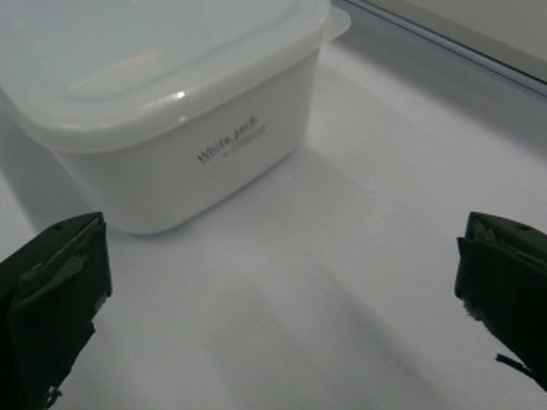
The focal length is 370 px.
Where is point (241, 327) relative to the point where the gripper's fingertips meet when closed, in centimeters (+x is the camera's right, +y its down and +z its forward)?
(-1.3, 3.7, 1.7)

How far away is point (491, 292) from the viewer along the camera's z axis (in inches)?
3.19

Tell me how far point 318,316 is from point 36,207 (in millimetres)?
128

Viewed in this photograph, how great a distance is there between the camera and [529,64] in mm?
197

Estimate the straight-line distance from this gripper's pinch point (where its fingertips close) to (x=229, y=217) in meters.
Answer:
0.048

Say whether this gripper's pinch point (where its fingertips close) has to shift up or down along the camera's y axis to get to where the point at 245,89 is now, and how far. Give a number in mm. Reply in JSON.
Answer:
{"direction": "up", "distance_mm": 43}

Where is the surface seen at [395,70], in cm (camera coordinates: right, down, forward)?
(6.9, -7.6, 21.5)

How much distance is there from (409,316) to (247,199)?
78 millimetres

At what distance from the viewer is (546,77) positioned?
0.194 metres

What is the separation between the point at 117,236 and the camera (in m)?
0.149

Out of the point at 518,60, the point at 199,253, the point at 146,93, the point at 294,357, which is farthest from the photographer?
the point at 518,60

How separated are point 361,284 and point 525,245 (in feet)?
0.231

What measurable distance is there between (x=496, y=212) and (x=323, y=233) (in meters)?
0.073

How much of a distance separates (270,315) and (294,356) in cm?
1.6

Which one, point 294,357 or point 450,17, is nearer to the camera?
point 294,357

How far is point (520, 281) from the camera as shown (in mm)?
74

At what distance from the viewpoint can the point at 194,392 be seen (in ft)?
0.386

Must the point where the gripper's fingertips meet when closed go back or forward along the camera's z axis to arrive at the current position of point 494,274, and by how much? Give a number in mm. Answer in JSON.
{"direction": "back", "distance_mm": 33}

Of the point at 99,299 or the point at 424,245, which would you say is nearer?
the point at 99,299

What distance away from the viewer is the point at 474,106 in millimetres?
197

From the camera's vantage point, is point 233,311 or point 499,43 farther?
point 499,43

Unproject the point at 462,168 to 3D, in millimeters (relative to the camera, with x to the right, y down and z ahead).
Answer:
(85, -17, 174)

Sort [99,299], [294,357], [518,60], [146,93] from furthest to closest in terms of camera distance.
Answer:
[518,60] > [294,357] > [146,93] > [99,299]

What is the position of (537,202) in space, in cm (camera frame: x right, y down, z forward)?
(11.1, -0.1, 16.3)

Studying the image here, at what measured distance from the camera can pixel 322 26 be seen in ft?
0.410

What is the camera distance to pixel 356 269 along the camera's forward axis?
5.68 inches
